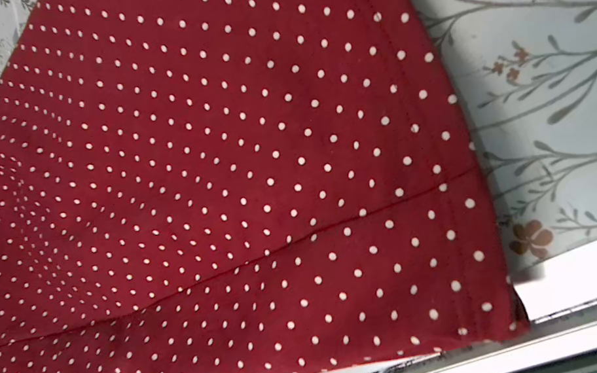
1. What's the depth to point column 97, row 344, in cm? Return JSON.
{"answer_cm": 31.7}
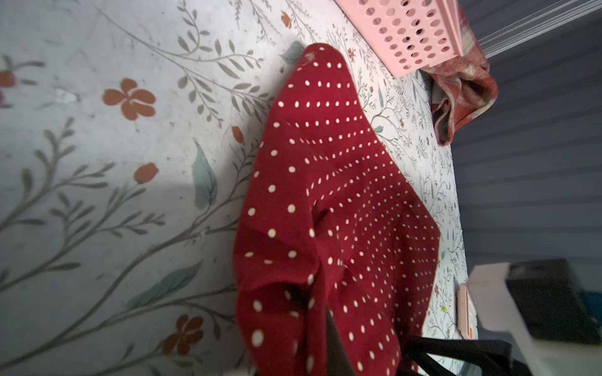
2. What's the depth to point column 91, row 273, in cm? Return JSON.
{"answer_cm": 7.3}
